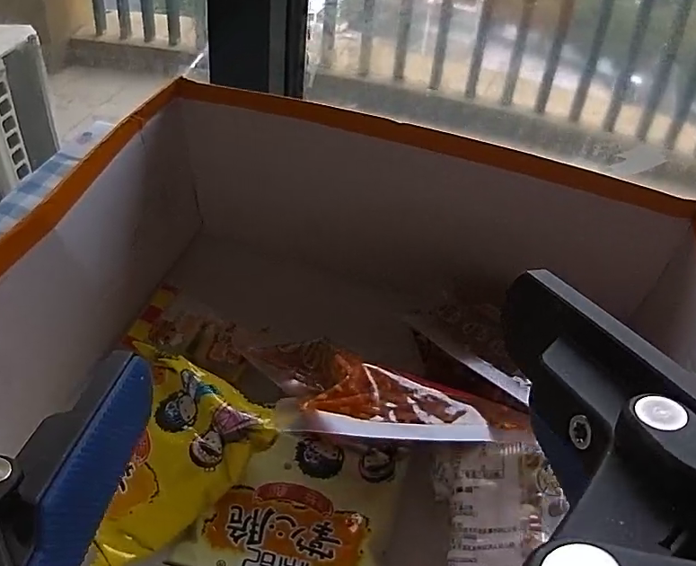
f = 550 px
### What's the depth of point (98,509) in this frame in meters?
0.084 m

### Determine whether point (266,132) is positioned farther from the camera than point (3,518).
yes

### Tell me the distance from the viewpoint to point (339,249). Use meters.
0.318 m

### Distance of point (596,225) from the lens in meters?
0.256 m

